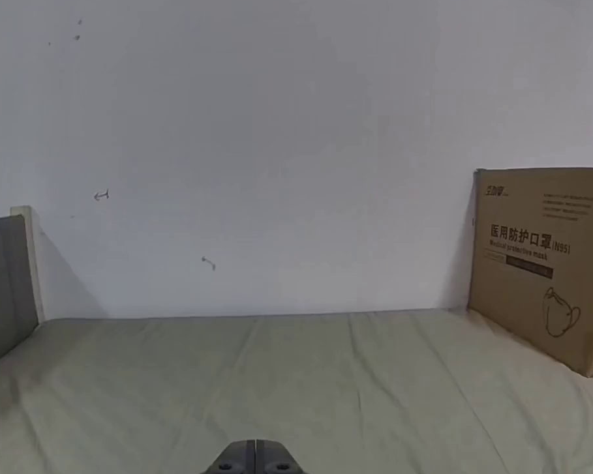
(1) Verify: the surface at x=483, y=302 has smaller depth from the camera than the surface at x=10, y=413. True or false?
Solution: false
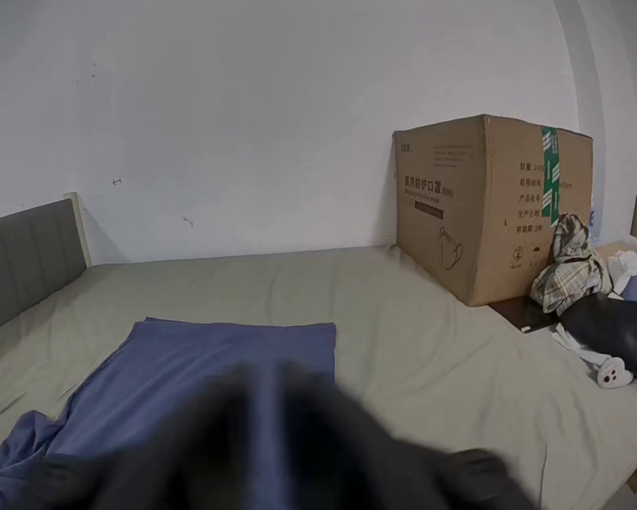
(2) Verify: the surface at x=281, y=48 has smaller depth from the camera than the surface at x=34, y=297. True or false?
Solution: false
